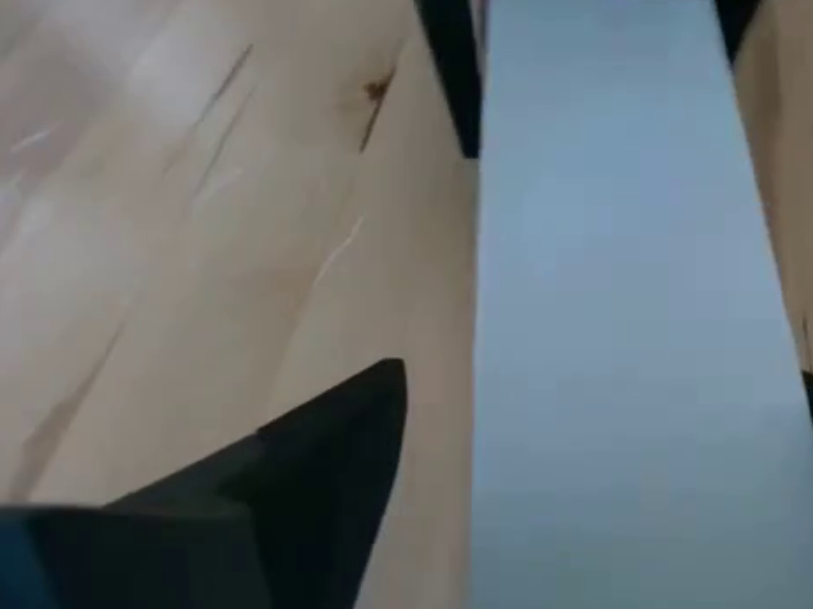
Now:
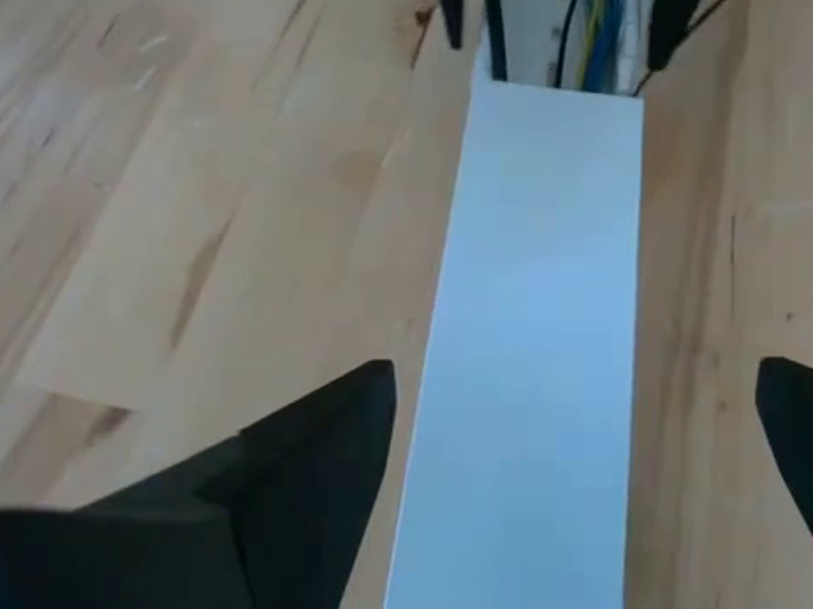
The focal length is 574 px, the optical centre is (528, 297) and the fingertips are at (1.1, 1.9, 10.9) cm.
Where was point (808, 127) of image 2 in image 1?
out of view
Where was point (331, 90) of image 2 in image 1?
[257, 182]
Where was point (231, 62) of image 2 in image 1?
[131, 155]
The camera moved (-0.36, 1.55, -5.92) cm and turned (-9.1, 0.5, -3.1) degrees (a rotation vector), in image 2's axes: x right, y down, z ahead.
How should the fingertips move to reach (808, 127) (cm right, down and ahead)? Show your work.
Match in image 1: out of view, so can't triangulate
Estimated depth: about 22.7 cm
Right of the camera = (x - centre x) * depth / focal length = (808 - 528) * 22.7 / 574 = 11.1 cm
Down from the camera = (y - centre y) * depth / focal length = (127 - 297) * 22.7 / 574 = -6.7 cm
From the fingertips = (right, down, depth) - fingertips = (11.1, -6.7, 22.7) - (1.1, 1.9, 10.9) = (10.0, -8.6, 11.8) cm
Would closing now pinch that exact spot? no
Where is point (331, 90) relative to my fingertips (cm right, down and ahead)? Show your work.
Match in image 1: (257, 182)
Lens distortion: small
Corrected for the turn = (257, 182) rotated by (9.1, -0.5, 3.1) degrees = (247, 67)
Shift in x = 247 - 331 = -84 px
Pixels from centre = 247 - 528 = -281 px
Depth = (focal length * move right - pixels from centre * move ahead) / shift = (574 * (-0.36) - (-281) * (-5.92)) / (-84) = (-206.64 - 1663.52) / (-84) = -1870.16 / (-84) = 22.3 cm
Right of the camera = (x - centre x) * depth / focal length = (331 - 528) * 22.3 / 574 = -7.7 cm
Down from the camera = (y - centre y) * depth / focal length = (90 - 297) * 22.3 / 574 = -8.0 cm
From the fingertips = (right, down, depth) - fingertips = (-7.7, -8.0, 22.3) - (1.1, 1.9, 10.9) = (-8.8, -9.9, 11.4) cm
Would closing now pinch that exact spot? no
